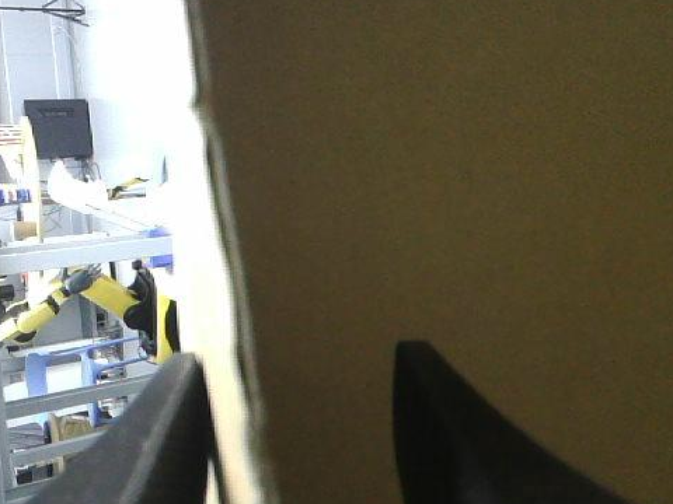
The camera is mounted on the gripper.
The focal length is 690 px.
Question: the depth at pixel x=474, y=441 (centimetres)? A rough figure will do. Reply in plain English.
Answer: It's about 9 cm away.

Question: How far back from the lens is pixel x=454, y=429 (centimetres)? A rough figure will do. Reply in plain English.
Answer: The camera is 9 cm from pixel x=454, y=429.

Question: Say whether pixel x=147, y=454 is located less than 4 cm from the camera that shot this. Write 1 for yes and 0 for no.
Answer: 0

Question: How far away does pixel x=122, y=438 sit from the point where this was shot (centimetres)? A rough figure will do. Reply in plain English.
Answer: Maybe 9 cm.

Question: Estimate how far from the lens pixel x=506, y=496 is. (Unit: centimetres) A rough figure will do. Reply in plain English.
Answer: Around 7 cm.

Question: how far away is pixel x=454, y=429 from pixel x=603, y=497
(Unit: centimetres) A rough figure will do. Reply in plain English.
Answer: I get 2 cm.

Question: Find the distance between pixel x=112, y=490 and the camera. (Unit: centimetres) A rough figure will do. Reply in plain English.
Answer: 8 cm or so.

Question: How far is pixel x=603, y=497 from me, looking through this camera (centimetres)? A rough figure will do. Reply in plain English.
Answer: 7 cm, roughly.

